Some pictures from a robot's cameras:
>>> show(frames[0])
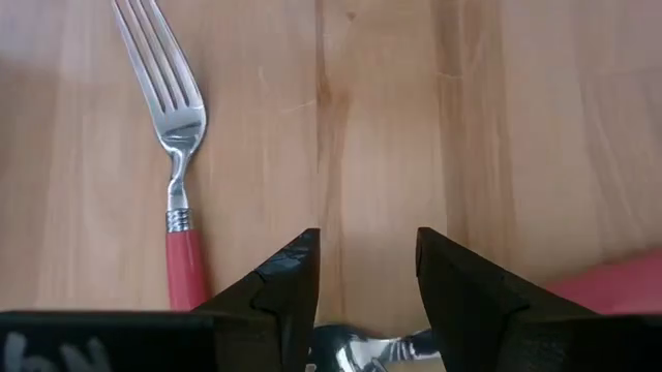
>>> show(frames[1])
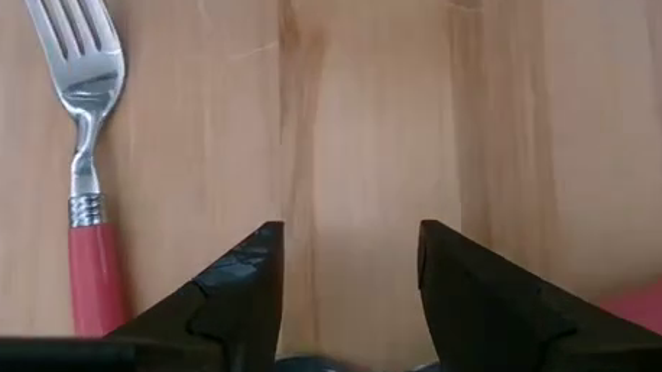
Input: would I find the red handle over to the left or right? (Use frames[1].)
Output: left
